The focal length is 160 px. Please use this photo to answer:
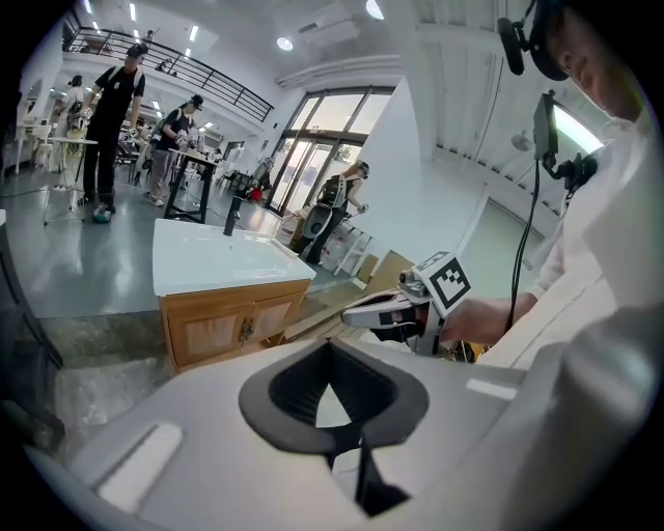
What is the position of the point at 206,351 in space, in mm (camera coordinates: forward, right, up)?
(442, -451, -324)

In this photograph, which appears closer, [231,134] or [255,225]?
[255,225]

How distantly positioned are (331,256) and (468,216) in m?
2.190

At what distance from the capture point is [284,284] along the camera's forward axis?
60.1cm

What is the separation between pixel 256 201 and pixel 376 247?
3.824 metres

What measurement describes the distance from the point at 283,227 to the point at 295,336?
1.738 metres

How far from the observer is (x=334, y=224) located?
211.0cm

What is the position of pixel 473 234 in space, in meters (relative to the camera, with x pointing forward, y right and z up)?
(1.843, 2.150, 0.422)

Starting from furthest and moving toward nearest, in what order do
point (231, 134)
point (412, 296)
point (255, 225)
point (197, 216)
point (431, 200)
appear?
point (231, 134) → point (255, 225) → point (431, 200) → point (197, 216) → point (412, 296)

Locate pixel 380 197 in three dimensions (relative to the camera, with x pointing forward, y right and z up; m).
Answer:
(2.524, 0.869, 1.135)

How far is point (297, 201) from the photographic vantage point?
4.034 meters

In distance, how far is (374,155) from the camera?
255.1 centimetres

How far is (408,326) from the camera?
0.213 m

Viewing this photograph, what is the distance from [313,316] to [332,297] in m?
0.518

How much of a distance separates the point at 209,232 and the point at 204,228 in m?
0.033

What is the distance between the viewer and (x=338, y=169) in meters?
3.398

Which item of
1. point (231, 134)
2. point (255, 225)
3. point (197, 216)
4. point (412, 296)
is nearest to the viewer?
point (412, 296)

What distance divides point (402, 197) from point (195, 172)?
5394 mm

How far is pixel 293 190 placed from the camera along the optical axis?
161.28 inches

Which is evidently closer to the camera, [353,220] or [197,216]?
[197,216]

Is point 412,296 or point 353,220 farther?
point 353,220

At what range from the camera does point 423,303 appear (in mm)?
187

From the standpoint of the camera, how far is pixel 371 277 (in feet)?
8.500
